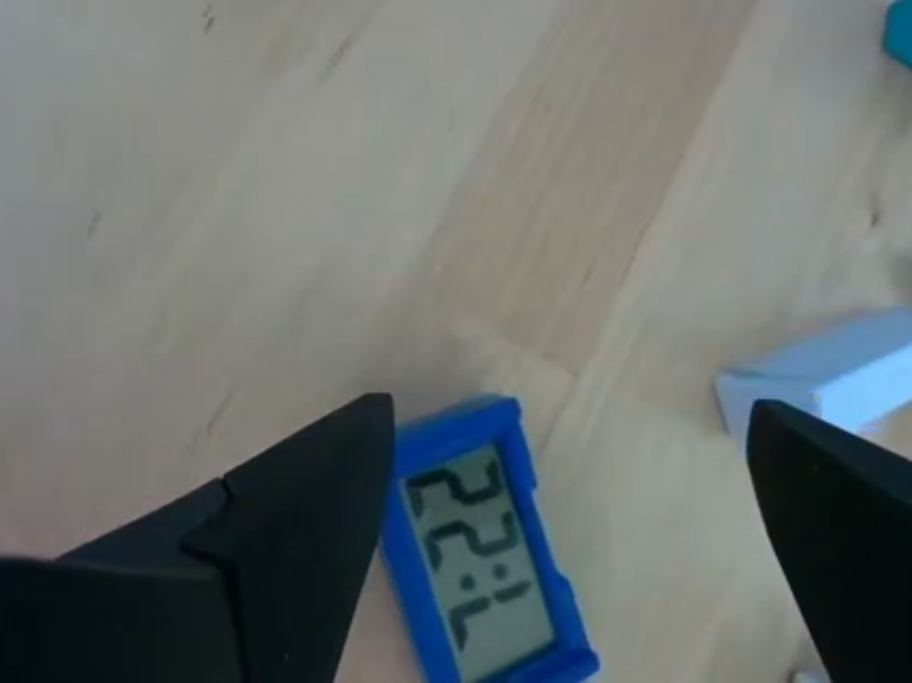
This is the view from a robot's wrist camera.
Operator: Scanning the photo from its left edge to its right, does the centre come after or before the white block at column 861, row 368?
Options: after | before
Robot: before
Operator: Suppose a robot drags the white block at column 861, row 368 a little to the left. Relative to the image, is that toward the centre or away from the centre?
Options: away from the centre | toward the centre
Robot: toward the centre
